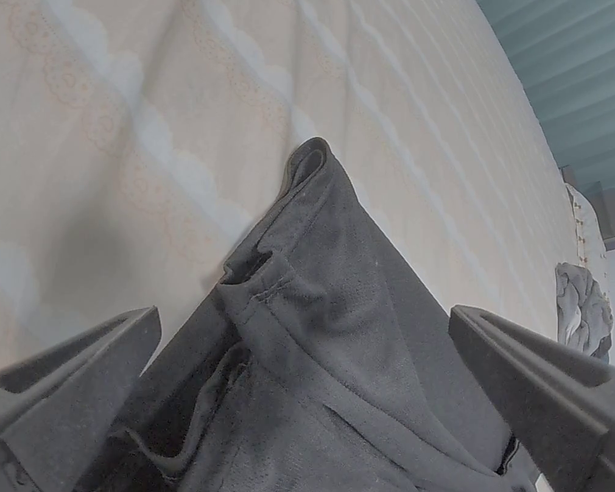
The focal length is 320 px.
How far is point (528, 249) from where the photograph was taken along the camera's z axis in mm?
475

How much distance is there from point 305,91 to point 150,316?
0.148m

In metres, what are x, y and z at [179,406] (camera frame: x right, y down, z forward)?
(-0.045, 0.061, 0.109)

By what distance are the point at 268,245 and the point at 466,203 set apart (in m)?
0.261

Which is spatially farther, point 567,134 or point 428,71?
point 567,134

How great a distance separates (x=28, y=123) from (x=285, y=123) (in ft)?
0.401

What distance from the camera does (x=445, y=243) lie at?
26.9cm

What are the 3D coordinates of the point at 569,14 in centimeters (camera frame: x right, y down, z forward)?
(117.2, -91.0, 86.5)

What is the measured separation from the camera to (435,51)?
13.53 inches

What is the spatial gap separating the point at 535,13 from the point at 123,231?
1.675 metres

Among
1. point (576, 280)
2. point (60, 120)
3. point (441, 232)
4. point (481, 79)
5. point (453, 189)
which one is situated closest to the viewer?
point (60, 120)

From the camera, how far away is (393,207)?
22.2 centimetres

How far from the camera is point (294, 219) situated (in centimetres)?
14.2

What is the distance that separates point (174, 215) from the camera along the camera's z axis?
121mm

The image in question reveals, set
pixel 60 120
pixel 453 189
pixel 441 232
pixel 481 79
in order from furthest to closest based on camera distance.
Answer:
1. pixel 481 79
2. pixel 453 189
3. pixel 441 232
4. pixel 60 120

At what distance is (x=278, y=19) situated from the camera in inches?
6.40

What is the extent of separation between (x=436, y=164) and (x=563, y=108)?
1.596 meters

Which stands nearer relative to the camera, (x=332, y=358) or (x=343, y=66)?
(x=332, y=358)

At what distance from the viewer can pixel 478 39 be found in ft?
1.941

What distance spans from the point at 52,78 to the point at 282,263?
0.118 meters

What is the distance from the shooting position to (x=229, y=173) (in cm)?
14.0

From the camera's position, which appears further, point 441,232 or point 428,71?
point 428,71

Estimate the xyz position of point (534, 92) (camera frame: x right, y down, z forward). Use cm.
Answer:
(114.5, -68.9, 122.8)
